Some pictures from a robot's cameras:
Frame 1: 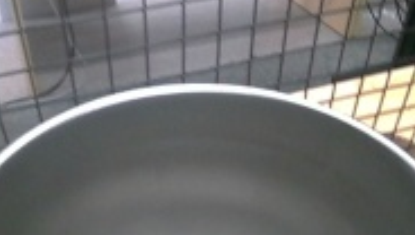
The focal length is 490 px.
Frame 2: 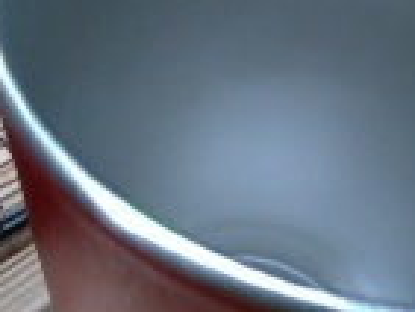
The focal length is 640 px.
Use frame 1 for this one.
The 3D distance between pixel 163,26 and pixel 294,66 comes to 0.55 m.
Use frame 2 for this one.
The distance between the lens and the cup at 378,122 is 0.12 m.
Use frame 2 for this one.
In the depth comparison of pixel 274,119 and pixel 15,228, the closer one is pixel 274,119.
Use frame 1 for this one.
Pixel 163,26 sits 1.92 m from the camera.
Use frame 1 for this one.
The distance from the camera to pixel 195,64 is 1.71 m.
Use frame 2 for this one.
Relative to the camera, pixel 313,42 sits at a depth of 0.11 m.
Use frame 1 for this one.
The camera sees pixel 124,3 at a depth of 2.09 m.
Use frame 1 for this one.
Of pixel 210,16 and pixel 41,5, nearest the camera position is pixel 41,5.
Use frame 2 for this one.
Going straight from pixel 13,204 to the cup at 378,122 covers 0.13 m.
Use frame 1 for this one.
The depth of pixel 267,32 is 1.88 m.
